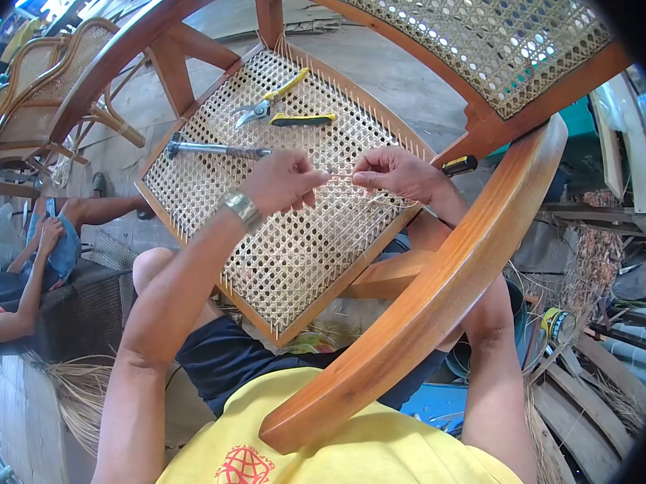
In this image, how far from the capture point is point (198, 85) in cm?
85.1

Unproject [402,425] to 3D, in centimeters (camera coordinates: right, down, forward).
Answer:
(9.8, 20.9, 21.8)

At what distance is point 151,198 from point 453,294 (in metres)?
0.55

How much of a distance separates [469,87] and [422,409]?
76.0 cm

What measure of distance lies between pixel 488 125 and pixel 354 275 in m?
0.33

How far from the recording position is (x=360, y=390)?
17.2 cm

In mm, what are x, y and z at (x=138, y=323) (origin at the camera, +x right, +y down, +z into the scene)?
(-199, 87, 204)

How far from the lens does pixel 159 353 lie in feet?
0.71

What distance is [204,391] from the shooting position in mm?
395

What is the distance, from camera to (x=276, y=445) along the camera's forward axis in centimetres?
17.4

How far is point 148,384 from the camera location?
0.18 meters

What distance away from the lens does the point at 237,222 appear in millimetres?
267

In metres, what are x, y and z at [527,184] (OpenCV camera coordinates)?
(0.193, -0.056, 0.169)

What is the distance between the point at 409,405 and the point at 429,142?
931 millimetres

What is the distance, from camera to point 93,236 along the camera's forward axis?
882 millimetres

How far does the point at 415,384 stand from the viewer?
39.8 cm

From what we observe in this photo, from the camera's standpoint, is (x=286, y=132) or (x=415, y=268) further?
(x=286, y=132)

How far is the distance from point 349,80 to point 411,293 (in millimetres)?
425

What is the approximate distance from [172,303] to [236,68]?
487 millimetres
